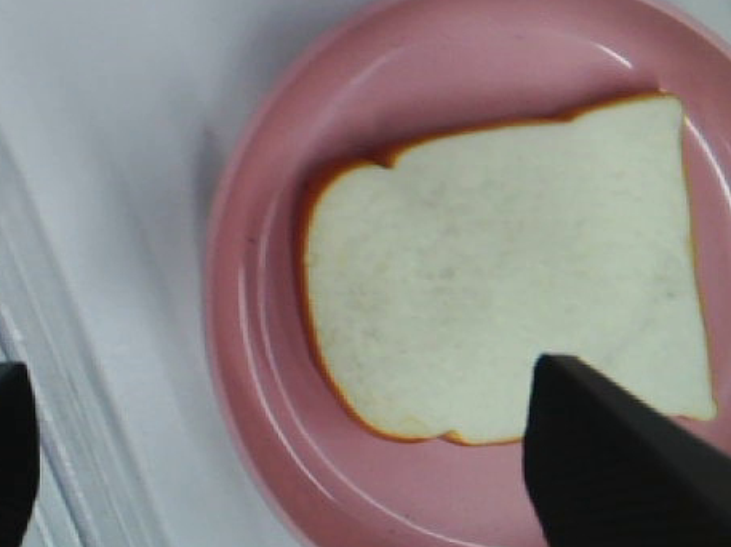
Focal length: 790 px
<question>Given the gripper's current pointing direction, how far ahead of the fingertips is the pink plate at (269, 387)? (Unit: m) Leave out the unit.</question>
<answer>0.124</answer>
